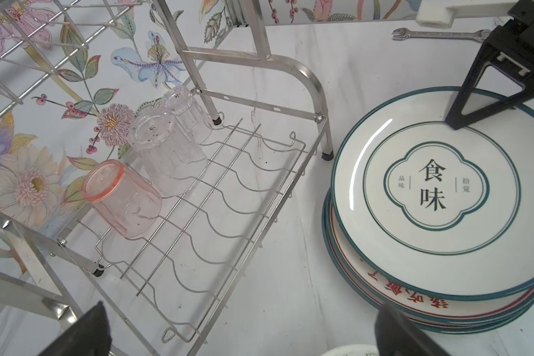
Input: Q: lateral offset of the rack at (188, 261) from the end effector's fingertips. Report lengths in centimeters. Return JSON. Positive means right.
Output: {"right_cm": -7.1}
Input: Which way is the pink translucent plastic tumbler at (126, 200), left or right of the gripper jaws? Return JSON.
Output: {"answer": "left"}
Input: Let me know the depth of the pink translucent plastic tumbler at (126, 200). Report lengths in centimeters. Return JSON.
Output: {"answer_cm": 33.0}
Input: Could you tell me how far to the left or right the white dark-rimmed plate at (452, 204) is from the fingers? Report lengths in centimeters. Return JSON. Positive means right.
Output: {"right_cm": 21.4}
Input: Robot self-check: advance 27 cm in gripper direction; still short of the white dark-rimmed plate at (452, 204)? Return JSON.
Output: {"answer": false}
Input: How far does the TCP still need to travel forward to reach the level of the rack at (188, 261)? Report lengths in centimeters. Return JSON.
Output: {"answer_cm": 22.2}
